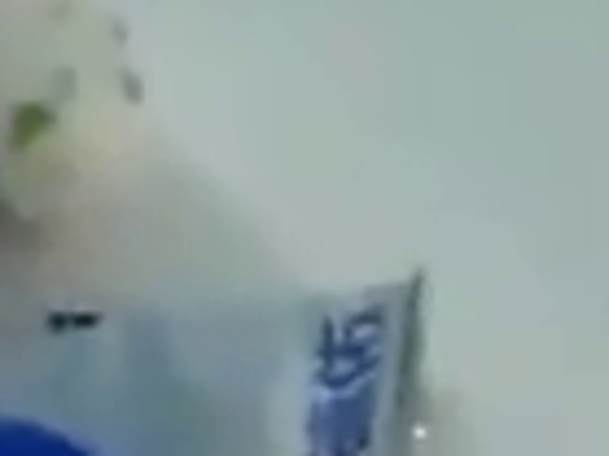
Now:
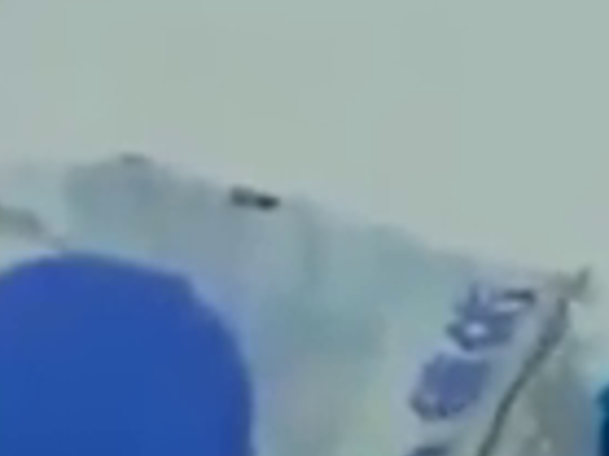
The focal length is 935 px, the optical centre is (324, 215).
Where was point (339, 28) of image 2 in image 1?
out of view
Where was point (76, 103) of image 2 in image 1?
[486, 19]
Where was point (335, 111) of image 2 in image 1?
out of view
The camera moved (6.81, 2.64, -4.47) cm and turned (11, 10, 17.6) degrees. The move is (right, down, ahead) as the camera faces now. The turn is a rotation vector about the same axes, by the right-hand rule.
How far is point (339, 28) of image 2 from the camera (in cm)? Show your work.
In image 1: out of view, so can't triangulate
Depth by eye ≈ 25.6 cm
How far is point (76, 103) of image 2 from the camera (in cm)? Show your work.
In image 1: (486, 19)
Lens distortion: too large to triangulate
Depth by eye ≈ 28.5 cm
